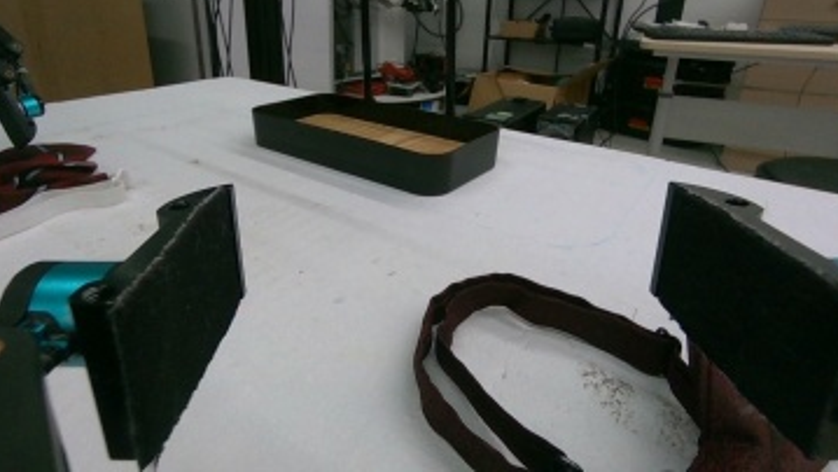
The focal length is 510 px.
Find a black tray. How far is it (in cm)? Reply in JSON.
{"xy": [367, 162], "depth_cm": 36.3}
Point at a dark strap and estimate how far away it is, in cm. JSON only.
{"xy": [552, 321], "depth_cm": 20.9}
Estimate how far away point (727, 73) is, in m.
2.274
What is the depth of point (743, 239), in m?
0.081
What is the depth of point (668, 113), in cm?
168.8
